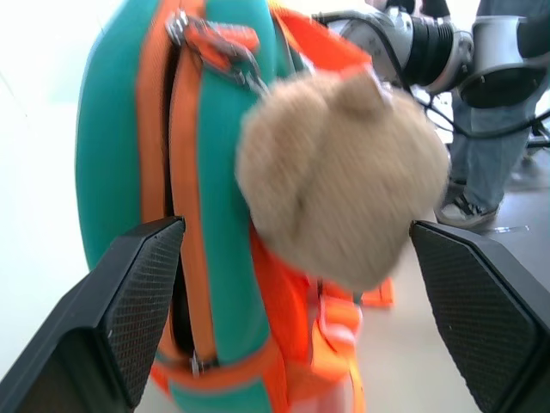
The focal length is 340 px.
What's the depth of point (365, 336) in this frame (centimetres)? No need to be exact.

28 centimeters

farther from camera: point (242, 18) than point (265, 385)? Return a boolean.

False

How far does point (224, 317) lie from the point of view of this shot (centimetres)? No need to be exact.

12 centimeters

